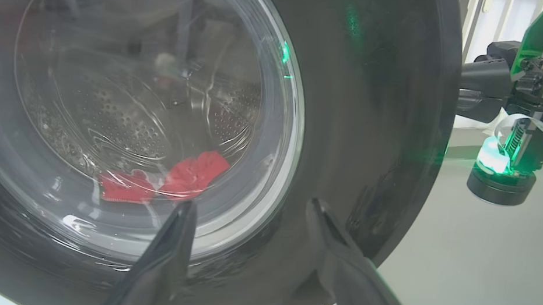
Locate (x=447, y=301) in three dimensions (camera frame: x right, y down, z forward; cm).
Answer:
(41.4, 35.1, 64.8)

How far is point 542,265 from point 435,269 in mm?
320

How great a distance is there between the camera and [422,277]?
0.717 m

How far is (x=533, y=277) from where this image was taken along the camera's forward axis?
734 millimetres

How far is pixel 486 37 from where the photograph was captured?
4.880 ft

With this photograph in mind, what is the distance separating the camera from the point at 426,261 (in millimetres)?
776

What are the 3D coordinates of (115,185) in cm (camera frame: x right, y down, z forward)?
(-20.2, 4.3, 35.4)

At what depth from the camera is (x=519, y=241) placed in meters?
0.873

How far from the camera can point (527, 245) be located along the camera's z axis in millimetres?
859

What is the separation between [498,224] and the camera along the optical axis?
957 millimetres

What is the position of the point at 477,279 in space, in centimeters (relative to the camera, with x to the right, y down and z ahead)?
(53.4, 32.8, 72.2)

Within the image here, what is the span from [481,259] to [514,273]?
0.078 m

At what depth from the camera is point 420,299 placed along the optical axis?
652 millimetres

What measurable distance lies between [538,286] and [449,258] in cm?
20.8

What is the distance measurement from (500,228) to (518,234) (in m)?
0.048

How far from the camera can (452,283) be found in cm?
70.5
